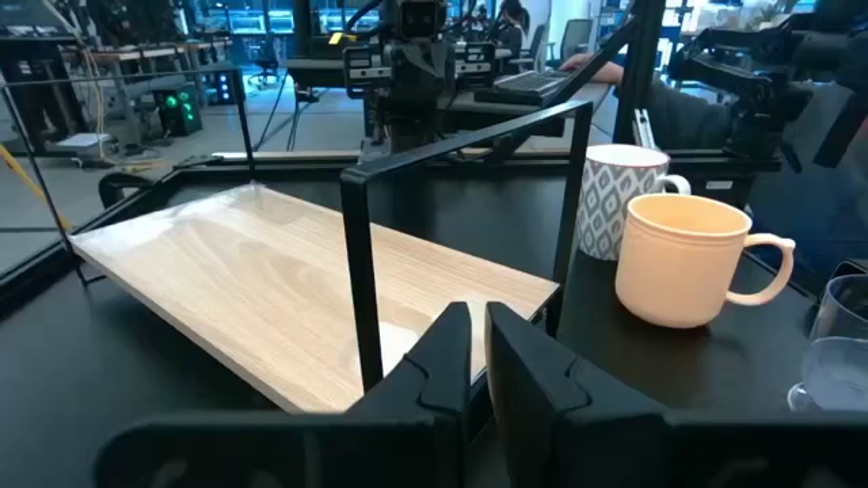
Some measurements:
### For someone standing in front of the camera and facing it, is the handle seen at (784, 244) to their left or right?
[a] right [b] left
[b] left

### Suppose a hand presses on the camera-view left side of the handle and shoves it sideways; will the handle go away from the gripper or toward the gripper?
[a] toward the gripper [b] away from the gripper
[b] away from the gripper

